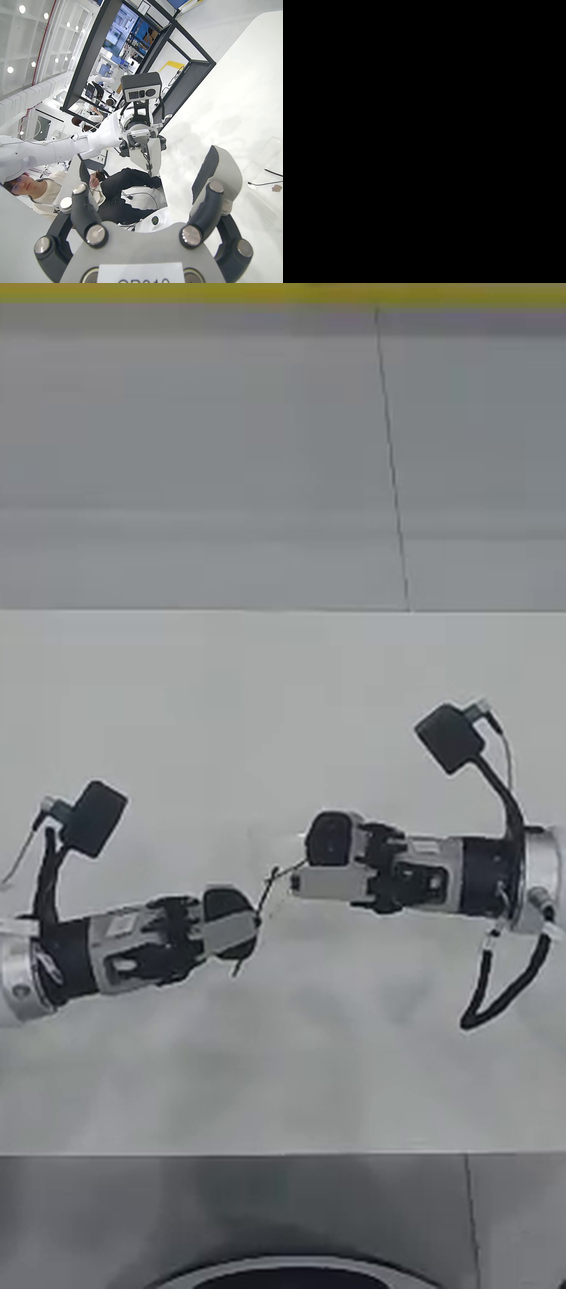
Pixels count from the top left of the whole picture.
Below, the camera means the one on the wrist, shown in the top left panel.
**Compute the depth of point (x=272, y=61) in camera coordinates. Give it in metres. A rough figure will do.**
0.26 metres

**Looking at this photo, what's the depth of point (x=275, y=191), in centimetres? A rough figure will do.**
18 centimetres

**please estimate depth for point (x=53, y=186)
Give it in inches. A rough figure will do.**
37 inches

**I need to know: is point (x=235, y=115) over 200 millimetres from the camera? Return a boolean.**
true

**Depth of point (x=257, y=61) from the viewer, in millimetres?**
301 millimetres

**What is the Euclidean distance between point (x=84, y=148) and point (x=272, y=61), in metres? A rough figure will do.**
0.59 metres

